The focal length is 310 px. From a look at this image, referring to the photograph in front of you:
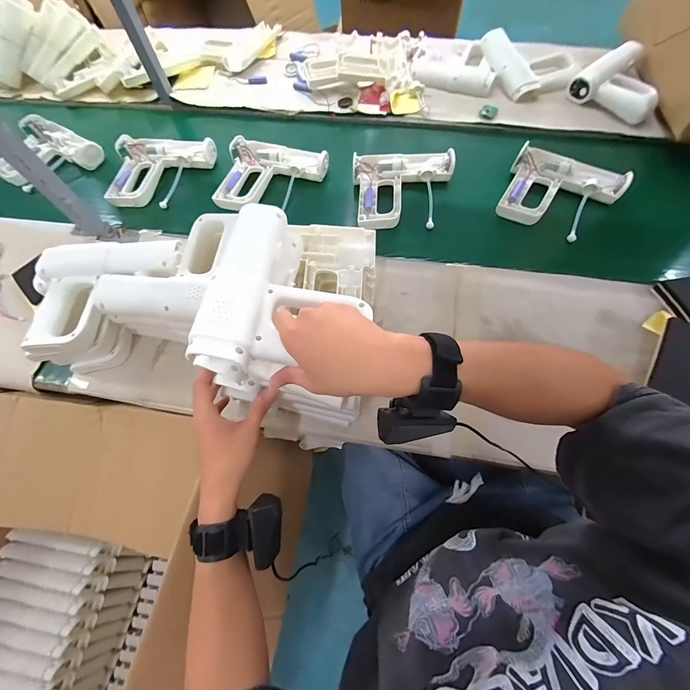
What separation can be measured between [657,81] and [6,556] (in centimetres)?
173.5

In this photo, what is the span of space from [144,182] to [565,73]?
1.026m

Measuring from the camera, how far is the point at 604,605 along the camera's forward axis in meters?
0.232

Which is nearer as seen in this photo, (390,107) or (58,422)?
(58,422)

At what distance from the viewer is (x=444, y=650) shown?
0.924 ft

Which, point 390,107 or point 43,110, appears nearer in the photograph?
point 390,107

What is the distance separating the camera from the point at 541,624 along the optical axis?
0.263m

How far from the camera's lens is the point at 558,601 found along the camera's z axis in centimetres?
27.2

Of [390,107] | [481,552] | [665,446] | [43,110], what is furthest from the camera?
[43,110]

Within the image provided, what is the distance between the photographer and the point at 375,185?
0.654 meters

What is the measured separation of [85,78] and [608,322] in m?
1.363

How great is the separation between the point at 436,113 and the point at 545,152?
0.265 m

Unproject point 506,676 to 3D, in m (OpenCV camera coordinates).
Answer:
(0.119, 0.244, 0.228)

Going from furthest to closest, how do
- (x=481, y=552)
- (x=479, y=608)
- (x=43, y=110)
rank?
(x=43, y=110) > (x=481, y=552) > (x=479, y=608)

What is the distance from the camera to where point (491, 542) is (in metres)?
0.406

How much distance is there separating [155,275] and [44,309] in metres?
0.164

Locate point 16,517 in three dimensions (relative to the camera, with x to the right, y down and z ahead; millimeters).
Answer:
(-566, 297, 533)

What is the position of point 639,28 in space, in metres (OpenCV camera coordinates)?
(0.704, -0.757, 0.738)

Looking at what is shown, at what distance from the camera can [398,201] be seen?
0.631 metres

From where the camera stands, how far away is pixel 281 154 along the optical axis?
2.255 ft

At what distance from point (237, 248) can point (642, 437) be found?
40.9cm

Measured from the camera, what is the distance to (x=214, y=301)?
12.11 inches

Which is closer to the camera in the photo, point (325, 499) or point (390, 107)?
point (390, 107)
